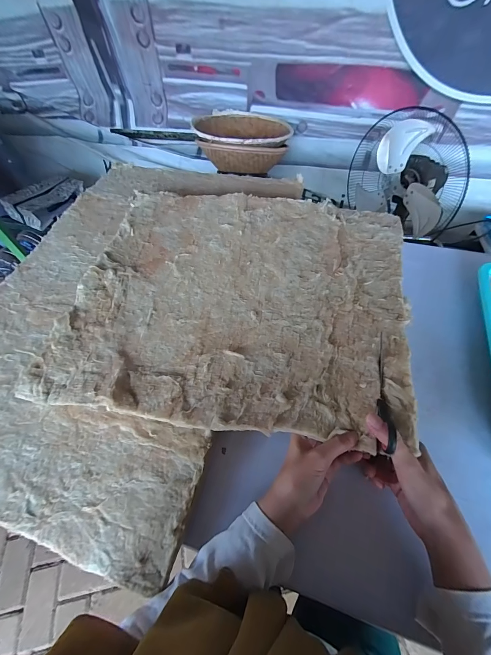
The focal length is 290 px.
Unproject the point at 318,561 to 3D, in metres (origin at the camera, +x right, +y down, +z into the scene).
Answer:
(0.086, 0.276, 0.338)

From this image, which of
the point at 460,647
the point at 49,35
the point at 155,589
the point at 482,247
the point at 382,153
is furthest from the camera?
the point at 49,35

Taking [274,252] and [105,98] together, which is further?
[105,98]

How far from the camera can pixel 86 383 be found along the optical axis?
41.4cm

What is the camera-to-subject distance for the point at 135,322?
1.548 ft

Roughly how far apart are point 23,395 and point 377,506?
502 mm

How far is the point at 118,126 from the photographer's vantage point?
161.8 centimetres

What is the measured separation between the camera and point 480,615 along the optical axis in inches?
9.54

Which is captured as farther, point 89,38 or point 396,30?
point 89,38

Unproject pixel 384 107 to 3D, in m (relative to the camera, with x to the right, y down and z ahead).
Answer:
(0.572, -0.903, 1.179)

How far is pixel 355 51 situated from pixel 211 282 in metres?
1.229

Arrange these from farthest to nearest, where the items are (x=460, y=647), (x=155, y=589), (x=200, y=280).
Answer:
(x=200, y=280) → (x=155, y=589) → (x=460, y=647)

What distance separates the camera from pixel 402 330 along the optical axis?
1.306 feet

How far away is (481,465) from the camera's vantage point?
36.5 cm

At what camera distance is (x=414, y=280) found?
572mm

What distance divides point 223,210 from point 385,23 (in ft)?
3.481

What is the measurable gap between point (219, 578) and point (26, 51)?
2.397 metres

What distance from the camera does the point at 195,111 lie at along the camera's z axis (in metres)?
1.470

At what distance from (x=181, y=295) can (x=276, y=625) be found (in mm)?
422

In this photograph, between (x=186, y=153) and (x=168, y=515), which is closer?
(x=168, y=515)

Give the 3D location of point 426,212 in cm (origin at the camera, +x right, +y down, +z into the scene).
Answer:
(58.1, -36.9, 92.2)

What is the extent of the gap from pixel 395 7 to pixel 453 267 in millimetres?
1066

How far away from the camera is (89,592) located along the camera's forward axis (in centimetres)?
92.5
